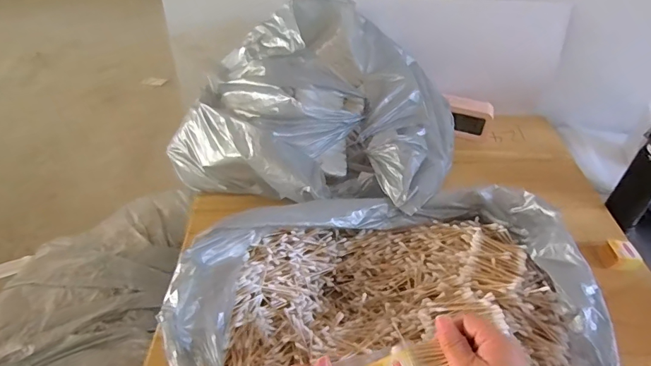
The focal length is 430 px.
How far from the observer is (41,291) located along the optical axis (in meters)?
1.118

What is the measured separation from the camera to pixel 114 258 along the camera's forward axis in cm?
116.9

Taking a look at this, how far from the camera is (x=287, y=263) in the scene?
595mm

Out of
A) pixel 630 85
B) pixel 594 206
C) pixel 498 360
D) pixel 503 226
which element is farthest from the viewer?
pixel 630 85

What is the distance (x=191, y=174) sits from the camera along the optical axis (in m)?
0.809

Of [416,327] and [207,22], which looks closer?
[416,327]

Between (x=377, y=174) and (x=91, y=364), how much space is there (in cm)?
67.8

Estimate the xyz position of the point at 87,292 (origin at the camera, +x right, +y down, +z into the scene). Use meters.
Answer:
(-0.603, 0.277, 1.115)

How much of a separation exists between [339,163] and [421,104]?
183mm

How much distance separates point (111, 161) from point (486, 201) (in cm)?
174.0

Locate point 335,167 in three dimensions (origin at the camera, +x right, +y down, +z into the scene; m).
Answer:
(0.019, -0.029, 0.797)

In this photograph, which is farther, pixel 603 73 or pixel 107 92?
pixel 107 92

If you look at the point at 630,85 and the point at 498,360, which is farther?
the point at 630,85

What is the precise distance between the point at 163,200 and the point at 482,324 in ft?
3.493

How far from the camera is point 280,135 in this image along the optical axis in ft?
2.223

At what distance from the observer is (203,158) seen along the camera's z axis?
73.5 centimetres

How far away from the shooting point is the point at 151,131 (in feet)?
6.655

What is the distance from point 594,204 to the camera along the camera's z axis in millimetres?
849

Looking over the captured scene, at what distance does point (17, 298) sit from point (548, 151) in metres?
1.335

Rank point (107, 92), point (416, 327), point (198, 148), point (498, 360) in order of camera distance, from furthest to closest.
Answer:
point (107, 92) > point (198, 148) > point (416, 327) > point (498, 360)

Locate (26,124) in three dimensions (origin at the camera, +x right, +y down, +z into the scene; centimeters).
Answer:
(-119.4, -23.5, 174.4)

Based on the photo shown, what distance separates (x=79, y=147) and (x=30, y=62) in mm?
652

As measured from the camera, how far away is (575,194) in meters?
0.868
